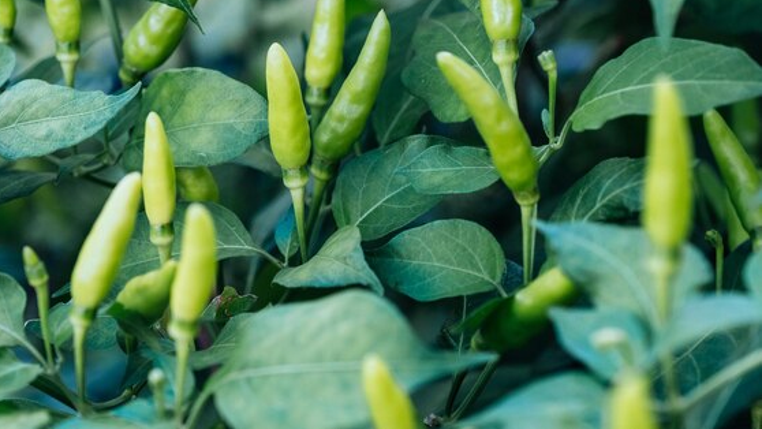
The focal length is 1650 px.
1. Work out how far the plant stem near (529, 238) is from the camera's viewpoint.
0.390 m
